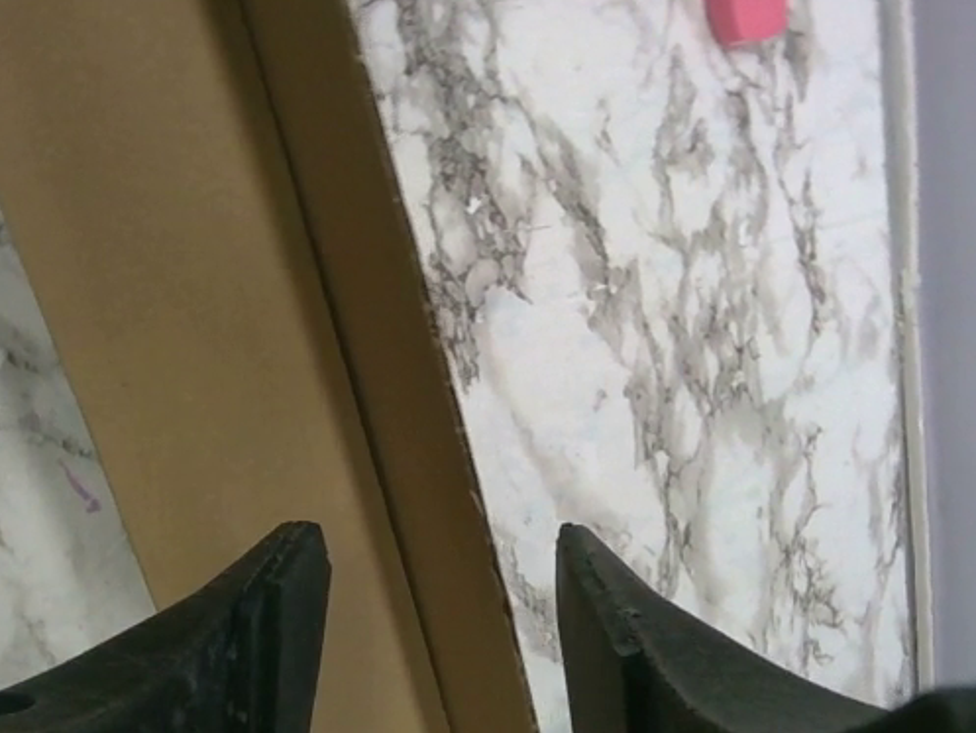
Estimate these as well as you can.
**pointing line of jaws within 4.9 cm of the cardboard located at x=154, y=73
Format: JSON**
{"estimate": false}

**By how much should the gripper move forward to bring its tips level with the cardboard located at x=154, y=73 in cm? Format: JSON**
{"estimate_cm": 9.1}

